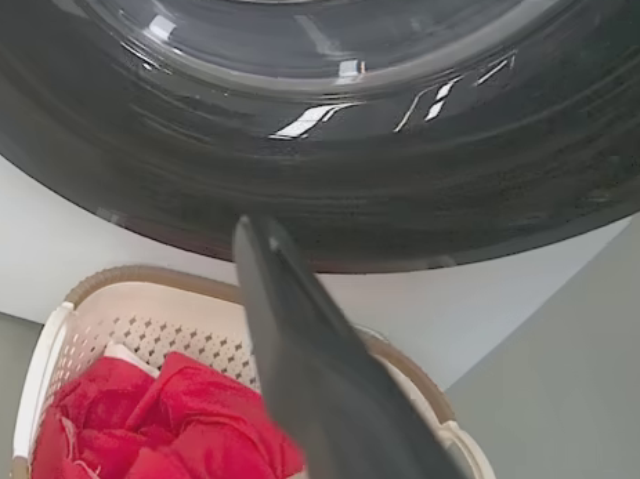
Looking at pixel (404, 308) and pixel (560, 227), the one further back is pixel (404, 308).
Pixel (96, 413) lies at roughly 48.7 cm from the camera.
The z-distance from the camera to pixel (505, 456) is 77.1 cm.
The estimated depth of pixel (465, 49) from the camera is 40.5 cm.
